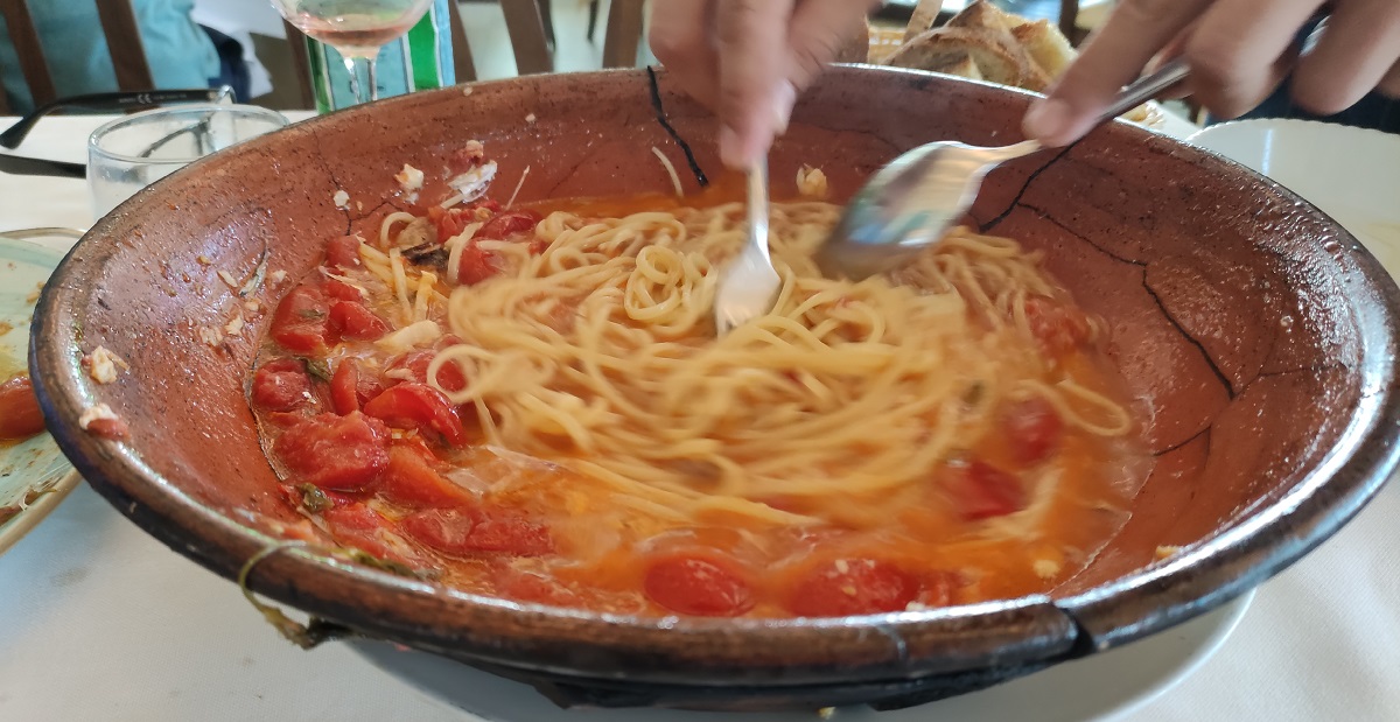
Q: In terms of depth, which comes first from the camera: the drinking glass located at [163, 146] or the chopped tomato piece located at [477, 533]?
A: chopped tomato piece
Q: How much distance separates the camera from the metal fork located at [749, 265] (metres)?
A: 0.40
Q: real length of the chopped tomato piece located at [477, 533] (metres)?
A: 0.04
Q: Please compute the straight-line distance between the metal fork located at [749, 265] and the chopped tomato piece located at [477, 533]. Measure in metres.
A: 0.15
